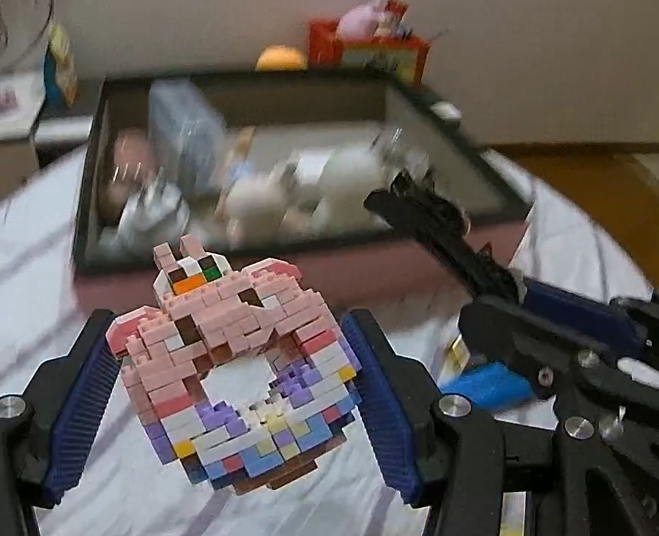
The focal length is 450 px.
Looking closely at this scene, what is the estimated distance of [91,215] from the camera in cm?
23.4

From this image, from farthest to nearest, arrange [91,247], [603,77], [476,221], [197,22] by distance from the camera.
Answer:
[603,77], [197,22], [476,221], [91,247]

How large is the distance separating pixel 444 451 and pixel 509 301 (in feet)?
0.279

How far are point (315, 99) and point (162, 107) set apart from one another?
16.1 cm

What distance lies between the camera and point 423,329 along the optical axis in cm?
26.6

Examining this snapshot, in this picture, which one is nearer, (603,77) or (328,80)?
(328,80)

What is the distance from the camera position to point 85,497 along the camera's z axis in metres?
0.160

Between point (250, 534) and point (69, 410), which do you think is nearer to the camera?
point (69, 410)

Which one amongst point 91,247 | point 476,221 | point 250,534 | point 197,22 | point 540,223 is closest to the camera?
point 250,534

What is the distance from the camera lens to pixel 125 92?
342 millimetres

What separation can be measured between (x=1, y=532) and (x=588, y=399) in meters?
0.122

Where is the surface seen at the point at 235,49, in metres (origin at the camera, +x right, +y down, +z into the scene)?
(-0.270, -0.666, 1.241)

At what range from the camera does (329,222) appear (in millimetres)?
279

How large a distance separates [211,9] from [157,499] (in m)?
1.308

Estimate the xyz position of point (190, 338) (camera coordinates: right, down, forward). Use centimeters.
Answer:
(-3.0, 1.6, 9.4)

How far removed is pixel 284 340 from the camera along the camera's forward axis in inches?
4.05

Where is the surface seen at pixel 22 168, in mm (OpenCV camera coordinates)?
(-735, -227, 886)

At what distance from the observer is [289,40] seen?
50.53 inches

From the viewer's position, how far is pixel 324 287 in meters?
0.252

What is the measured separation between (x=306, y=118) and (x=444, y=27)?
1309 millimetres

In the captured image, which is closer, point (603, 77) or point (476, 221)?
point (476, 221)

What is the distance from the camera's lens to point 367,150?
26.7 cm

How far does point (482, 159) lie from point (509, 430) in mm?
268
